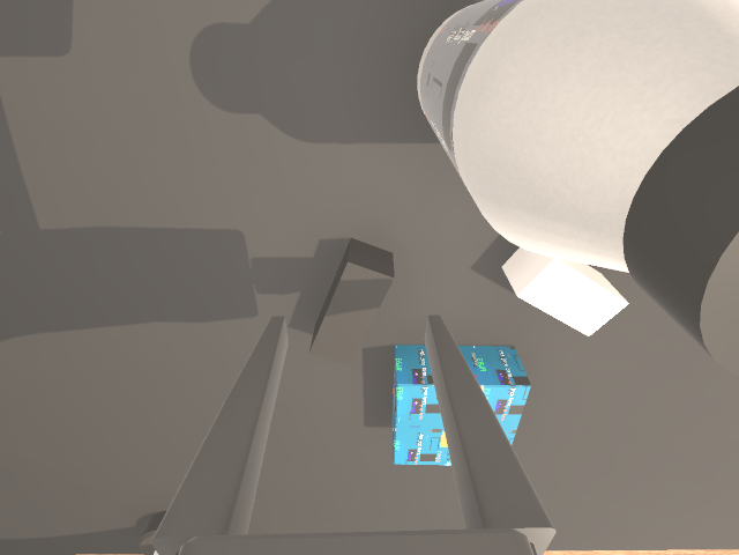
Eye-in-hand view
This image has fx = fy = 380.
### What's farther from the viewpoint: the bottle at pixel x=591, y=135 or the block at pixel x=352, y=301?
block

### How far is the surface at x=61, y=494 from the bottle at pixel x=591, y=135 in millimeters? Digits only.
496

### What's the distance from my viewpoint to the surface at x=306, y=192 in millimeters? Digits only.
192

